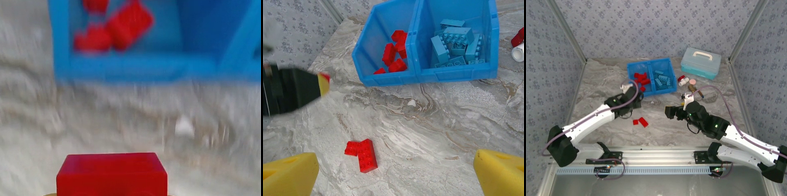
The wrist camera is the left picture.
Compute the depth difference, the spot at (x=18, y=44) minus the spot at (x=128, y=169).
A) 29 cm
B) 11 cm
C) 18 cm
C
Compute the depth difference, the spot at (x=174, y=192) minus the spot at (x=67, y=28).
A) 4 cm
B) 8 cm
B
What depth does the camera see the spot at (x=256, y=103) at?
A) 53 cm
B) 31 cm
B
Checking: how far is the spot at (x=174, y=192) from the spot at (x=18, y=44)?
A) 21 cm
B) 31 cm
A
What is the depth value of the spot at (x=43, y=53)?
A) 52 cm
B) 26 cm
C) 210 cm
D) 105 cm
B
